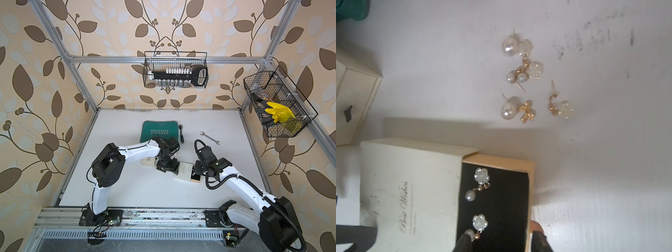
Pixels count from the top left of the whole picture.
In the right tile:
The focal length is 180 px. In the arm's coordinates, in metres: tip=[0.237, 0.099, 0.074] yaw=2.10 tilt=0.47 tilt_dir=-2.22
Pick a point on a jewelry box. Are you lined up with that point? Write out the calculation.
Jewelry box: at (409, 196)
Going straight down, the gripper lands at: (505, 218)
Offset right in the picture: about -0.077 m
Offset up in the picture: about 0.009 m
Picture right, in the arm's axes = (cos(yaw), sin(yaw)) = (cos(2.10), sin(2.10)) = (-0.505, 0.863)
Picture up, in the arm's axes = (-sin(yaw), cos(yaw)) = (-0.863, -0.505)
Move = offset right * picture right + offset up * picture up = -0.077 * (-0.505, 0.863) + 0.009 * (-0.863, -0.505) = (0.031, -0.071) m
Target = tip + move = (0.237, 0.099) + (0.031, -0.071) = (0.268, 0.028) m
Length of the move = sqrt(0.031^2 + (-0.071)^2) = 0.077 m
Lined up (within 0.02 m)? 0.077 >= 0.02, so no
